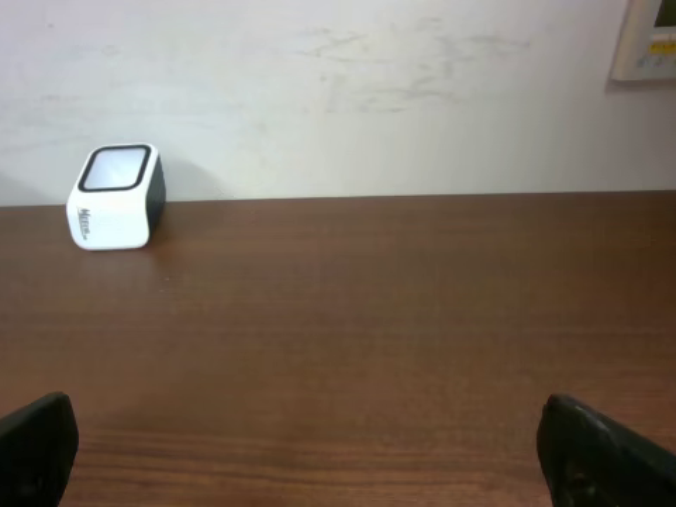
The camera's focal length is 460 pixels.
1. is point [338, 26] further away than 10 in from cam
Answer yes or no.
yes
2. What is the depth value of point [402, 385], in inches? Round it. Tell me briefly.
That's 13 in.
3. Estimate depth: point [104, 357]. Answer in inches. Round it. Tell me briefly.
I'd say 14 in.
4. Depth estimate for point [404, 397], please. Answer in inches. Round it. Tell me briefly.
Estimated at 13 in.
